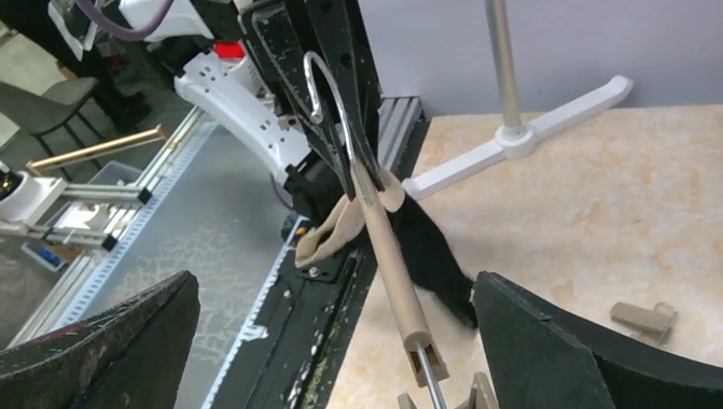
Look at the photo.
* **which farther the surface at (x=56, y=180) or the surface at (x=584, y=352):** The surface at (x=56, y=180).
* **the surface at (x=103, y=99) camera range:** 326.8 centimeters.
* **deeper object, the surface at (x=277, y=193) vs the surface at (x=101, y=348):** The surface at (x=277, y=193).
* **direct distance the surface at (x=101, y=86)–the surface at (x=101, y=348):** 372.7 centimeters.
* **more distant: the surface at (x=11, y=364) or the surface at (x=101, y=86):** The surface at (x=101, y=86).
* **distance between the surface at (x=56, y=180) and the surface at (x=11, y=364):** 123.3 centimeters.
